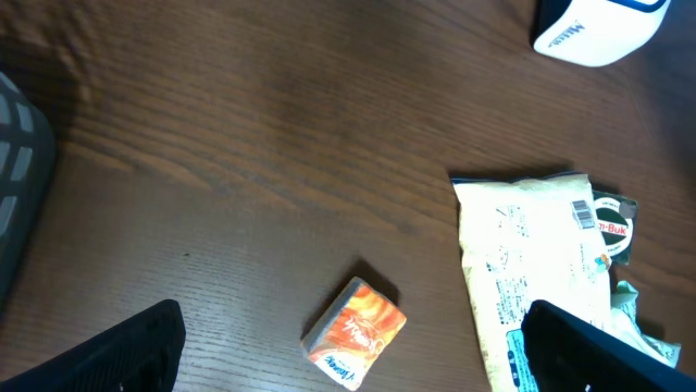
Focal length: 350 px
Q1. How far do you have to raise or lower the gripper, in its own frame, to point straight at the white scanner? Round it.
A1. A correction of 7 centimetres up.

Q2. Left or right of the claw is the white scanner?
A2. I'd say right.

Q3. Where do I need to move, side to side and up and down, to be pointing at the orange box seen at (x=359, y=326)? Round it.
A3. 1 centimetre right and 14 centimetres down to line up with the orange box.

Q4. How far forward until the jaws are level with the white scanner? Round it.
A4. 26 centimetres more.

